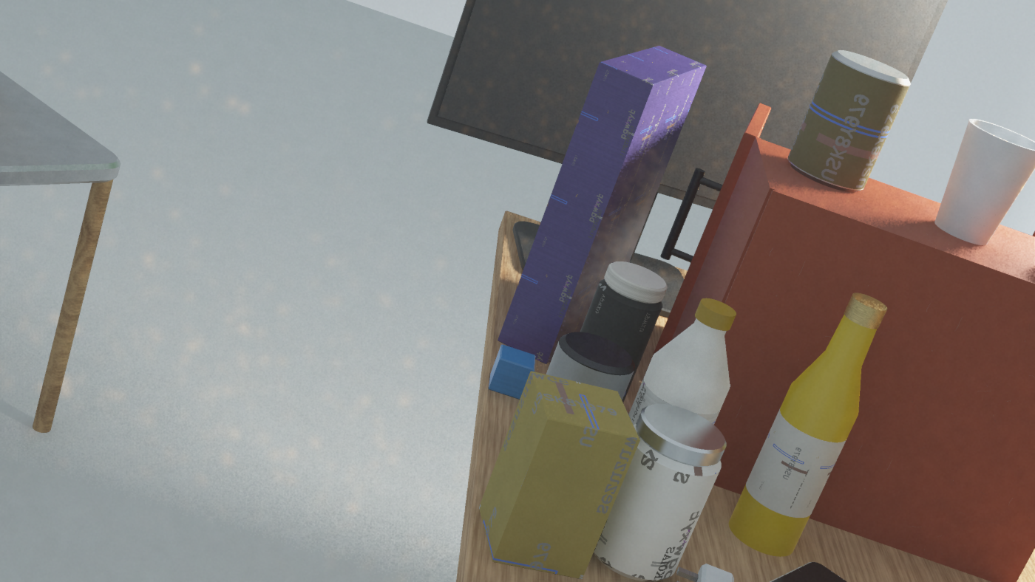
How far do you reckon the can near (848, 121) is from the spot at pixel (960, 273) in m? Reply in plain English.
Going straight from the can near (848, 121) to the spot at pixel (960, 273) covers 0.16 m.

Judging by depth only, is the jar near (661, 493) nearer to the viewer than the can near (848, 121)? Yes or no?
Yes

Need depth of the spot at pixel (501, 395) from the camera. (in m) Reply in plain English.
The spot at pixel (501, 395) lies at roughly 1.35 m from the camera.

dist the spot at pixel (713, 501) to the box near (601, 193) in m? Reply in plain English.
Taking depth into account, the spot at pixel (713, 501) and the box near (601, 193) are 0.31 m apart.

